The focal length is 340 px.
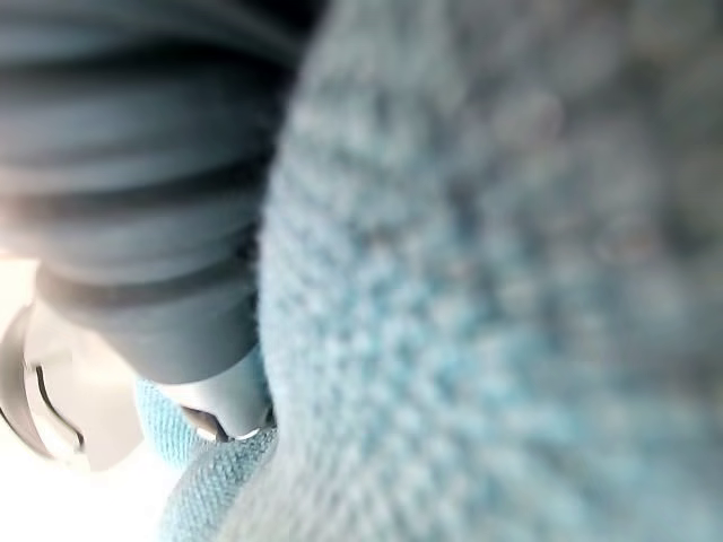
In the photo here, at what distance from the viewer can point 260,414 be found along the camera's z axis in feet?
0.280

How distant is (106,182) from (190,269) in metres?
0.019

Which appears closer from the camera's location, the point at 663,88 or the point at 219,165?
the point at 663,88

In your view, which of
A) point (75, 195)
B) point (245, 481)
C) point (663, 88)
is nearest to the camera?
point (663, 88)

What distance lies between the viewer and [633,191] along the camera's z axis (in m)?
0.029

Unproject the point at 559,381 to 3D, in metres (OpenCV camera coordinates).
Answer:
(0.020, 0.009, 0.032)

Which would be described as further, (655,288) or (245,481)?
(245,481)

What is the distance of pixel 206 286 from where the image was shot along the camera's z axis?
6.5 centimetres

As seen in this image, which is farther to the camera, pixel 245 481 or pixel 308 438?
pixel 245 481

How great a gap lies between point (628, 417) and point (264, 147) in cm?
5.2

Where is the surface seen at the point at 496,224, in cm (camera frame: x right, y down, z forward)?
(1.5, -0.6, 3.6)

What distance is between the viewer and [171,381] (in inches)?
3.23

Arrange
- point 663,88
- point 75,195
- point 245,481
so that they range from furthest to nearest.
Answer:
point 245,481 → point 75,195 → point 663,88

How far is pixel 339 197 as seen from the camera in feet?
0.151

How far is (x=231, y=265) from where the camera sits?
0.064m

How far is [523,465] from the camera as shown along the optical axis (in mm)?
33

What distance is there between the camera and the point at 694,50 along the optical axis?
0.026 metres

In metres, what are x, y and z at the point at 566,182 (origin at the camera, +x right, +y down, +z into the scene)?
(0.020, -0.009, 0.032)

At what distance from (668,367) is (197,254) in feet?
0.205

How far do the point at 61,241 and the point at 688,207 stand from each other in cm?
7.7

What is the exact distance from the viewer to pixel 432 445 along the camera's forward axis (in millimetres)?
39
